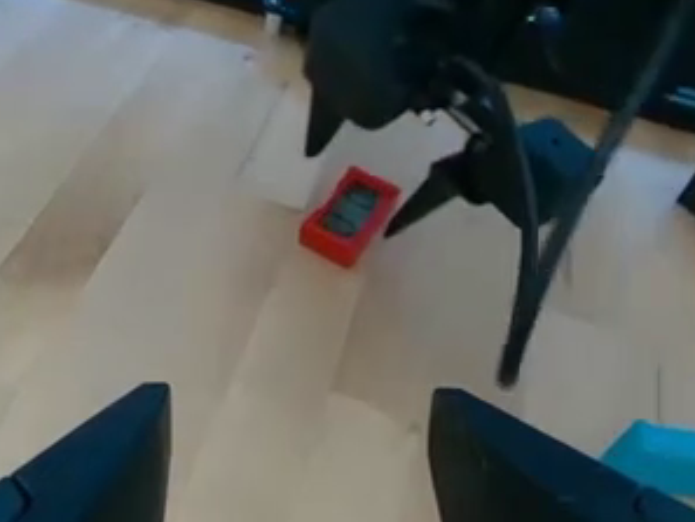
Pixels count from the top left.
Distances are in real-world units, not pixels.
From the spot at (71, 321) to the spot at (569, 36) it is 26 cm.
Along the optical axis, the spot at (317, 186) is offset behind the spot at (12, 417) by 14 cm.
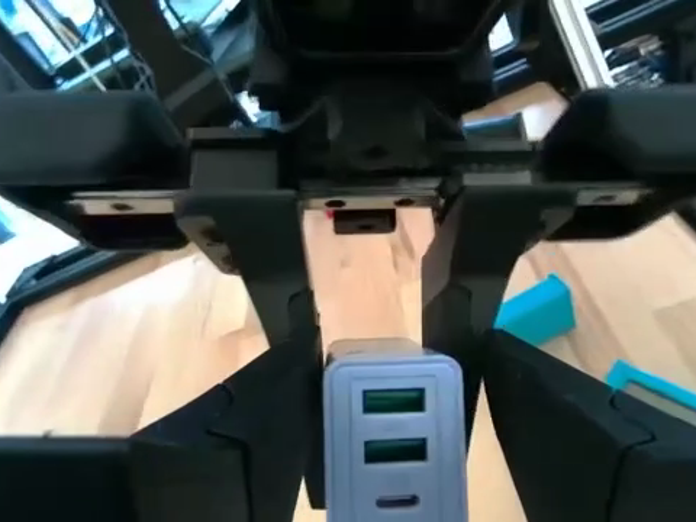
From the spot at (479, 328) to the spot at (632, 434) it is 6 cm.
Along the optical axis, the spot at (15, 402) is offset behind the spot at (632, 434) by 43 cm.
